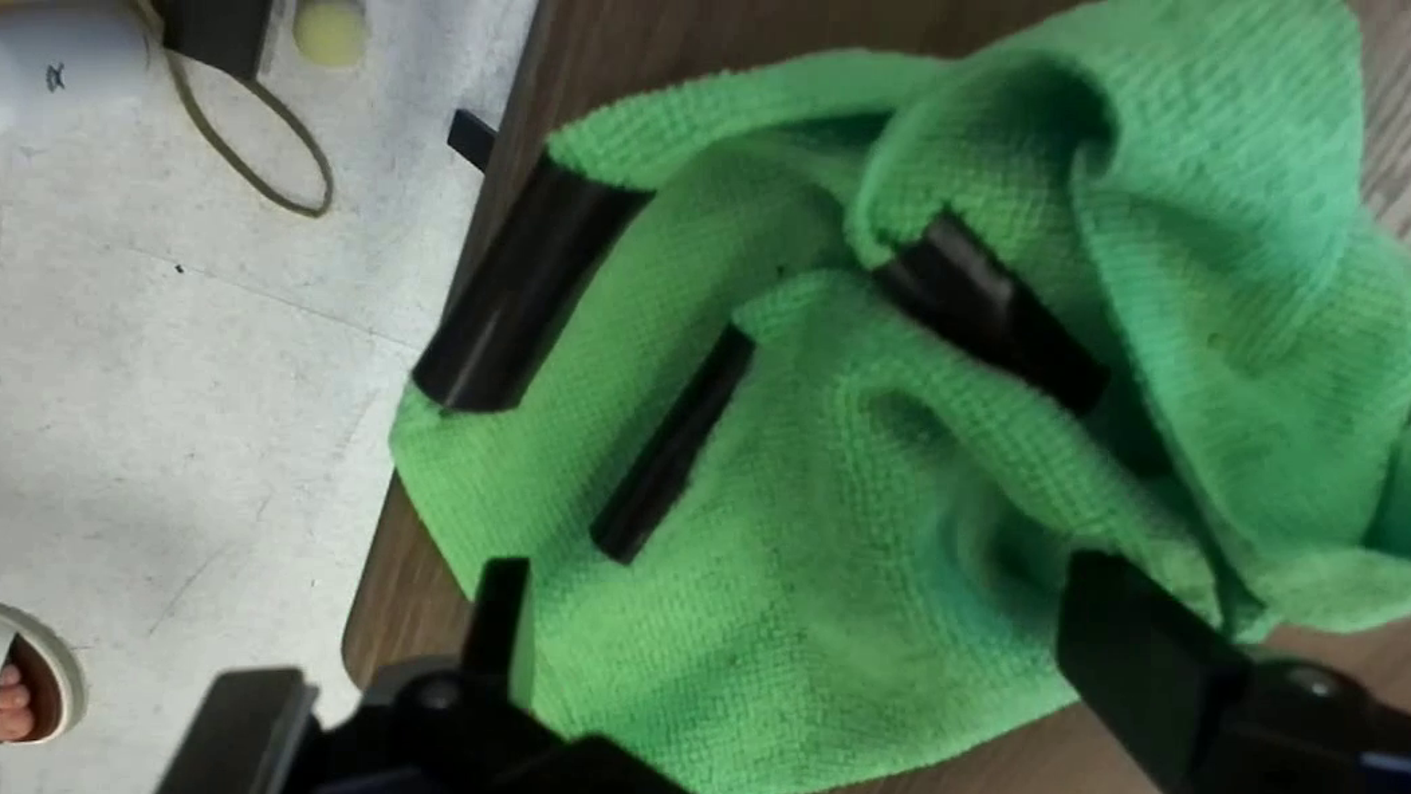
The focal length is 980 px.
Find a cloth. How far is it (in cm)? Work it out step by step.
Location: (837, 498)
Edge pixels: (434, 538), (1397, 239)
Size in the image = √((1397 - 434)² + (538 - 239)²) = 1008 px
Real size ≈ 16.7 cm
Depth = focal length · real size / size in the image = 980 · 16.7 / 1008 = 16.2 cm
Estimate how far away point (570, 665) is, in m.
0.199
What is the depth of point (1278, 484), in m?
0.144
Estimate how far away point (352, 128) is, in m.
0.839
